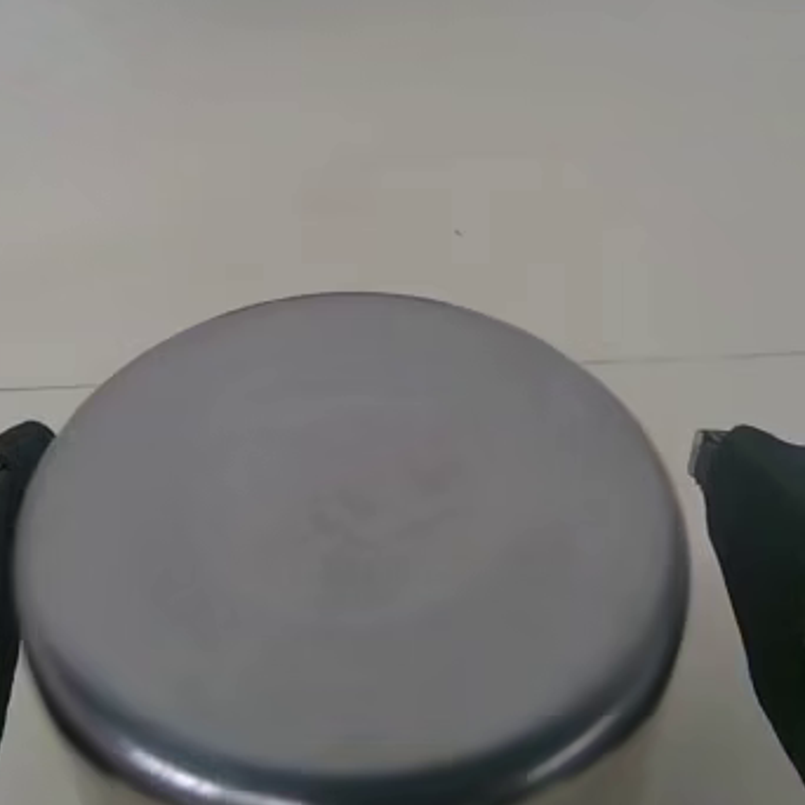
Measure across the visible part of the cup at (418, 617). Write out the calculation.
Physical span ≈ 5.0 cm
Endpoints: (20, 617), (686, 617)
Span in the image = 686 - 20 = 666 px
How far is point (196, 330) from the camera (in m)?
0.077
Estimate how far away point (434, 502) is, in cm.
6.6
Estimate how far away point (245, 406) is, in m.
0.071
